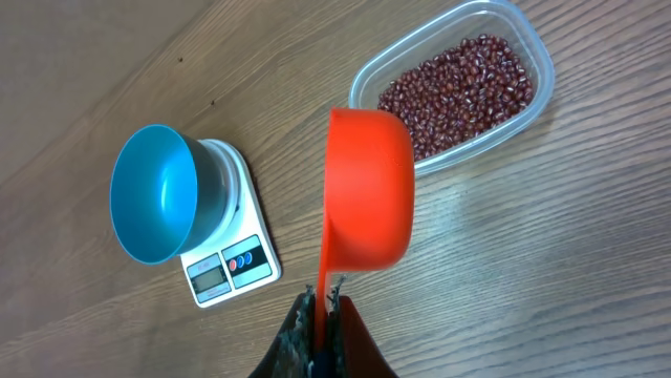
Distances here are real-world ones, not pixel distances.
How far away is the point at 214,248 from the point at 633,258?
1.464 feet

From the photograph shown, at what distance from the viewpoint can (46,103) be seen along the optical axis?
62.2 centimetres

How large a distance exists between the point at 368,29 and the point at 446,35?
124mm

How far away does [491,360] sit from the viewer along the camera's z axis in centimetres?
31.7

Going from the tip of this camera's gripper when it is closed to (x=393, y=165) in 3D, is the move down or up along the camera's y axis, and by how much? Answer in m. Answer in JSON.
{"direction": "up", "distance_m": 0.041}

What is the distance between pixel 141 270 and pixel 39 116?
0.38 meters

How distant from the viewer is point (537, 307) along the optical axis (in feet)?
0.99

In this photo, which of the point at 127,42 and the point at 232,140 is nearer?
the point at 232,140

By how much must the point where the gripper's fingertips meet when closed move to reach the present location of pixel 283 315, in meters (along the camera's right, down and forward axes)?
(-0.062, 0.126, 0.333)

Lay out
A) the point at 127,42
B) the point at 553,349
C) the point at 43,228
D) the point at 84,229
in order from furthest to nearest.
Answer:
the point at 43,228
the point at 84,229
the point at 127,42
the point at 553,349

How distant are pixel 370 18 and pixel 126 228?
1.327 ft

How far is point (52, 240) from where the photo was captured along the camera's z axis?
2.323ft

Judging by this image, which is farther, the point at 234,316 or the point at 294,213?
the point at 234,316

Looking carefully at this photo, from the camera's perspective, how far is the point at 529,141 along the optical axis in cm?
31.4

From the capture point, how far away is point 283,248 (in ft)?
1.43

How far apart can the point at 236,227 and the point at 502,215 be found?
31.2cm

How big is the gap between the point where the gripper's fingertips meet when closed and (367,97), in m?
0.27

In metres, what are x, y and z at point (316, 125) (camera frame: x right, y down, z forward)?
(-0.021, -0.077, 0.424)

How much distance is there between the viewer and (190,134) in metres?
0.53

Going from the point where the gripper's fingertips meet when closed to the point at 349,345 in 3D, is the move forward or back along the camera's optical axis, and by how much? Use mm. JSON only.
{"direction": "back", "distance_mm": 30}

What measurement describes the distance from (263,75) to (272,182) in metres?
0.15

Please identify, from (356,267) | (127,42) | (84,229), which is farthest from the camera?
(84,229)

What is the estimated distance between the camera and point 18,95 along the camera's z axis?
58.3cm

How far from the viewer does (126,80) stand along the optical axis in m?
0.62

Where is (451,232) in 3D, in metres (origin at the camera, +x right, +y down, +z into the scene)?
(0.119, 0.045, 0.341)

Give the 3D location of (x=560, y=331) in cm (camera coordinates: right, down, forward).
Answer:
(19.9, 12.5, 29.4)

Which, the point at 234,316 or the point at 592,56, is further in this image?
the point at 234,316
